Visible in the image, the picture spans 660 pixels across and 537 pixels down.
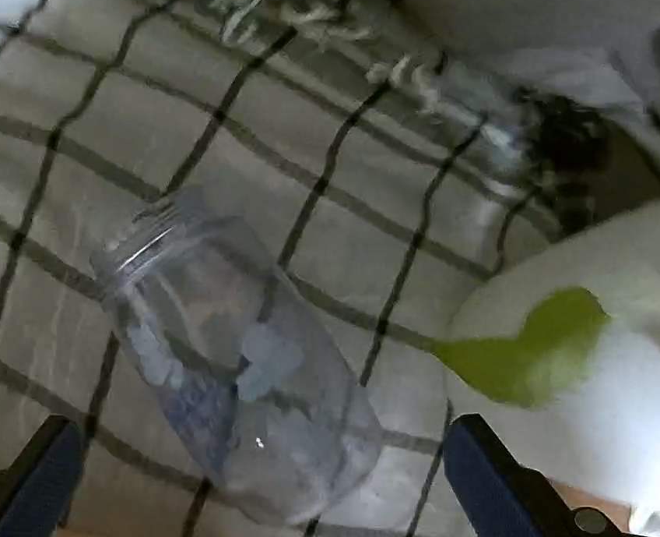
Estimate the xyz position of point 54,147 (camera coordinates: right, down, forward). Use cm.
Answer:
(-13.2, -6.1, 20.1)

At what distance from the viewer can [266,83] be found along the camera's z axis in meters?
0.253

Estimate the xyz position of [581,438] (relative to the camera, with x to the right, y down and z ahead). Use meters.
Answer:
(0.111, 0.070, 0.177)

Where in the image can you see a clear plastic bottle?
(241, 360)

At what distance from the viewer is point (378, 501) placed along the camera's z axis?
0.241m

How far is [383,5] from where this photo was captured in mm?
259

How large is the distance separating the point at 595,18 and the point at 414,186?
148 millimetres

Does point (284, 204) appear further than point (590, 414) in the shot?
Yes

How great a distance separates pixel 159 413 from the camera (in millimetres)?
203

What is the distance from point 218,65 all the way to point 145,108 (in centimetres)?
4.8

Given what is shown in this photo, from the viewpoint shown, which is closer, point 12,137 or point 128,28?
point 12,137

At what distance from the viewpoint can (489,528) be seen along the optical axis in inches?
3.32

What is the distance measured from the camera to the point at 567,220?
0.963 ft

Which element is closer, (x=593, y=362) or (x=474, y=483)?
(x=474, y=483)

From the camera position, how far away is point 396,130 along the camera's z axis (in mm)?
285

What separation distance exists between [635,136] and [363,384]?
0.855ft

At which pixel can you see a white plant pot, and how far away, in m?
[598,378], 0.162 m

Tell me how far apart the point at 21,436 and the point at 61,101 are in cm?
16.6

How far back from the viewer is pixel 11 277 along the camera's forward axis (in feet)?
0.602
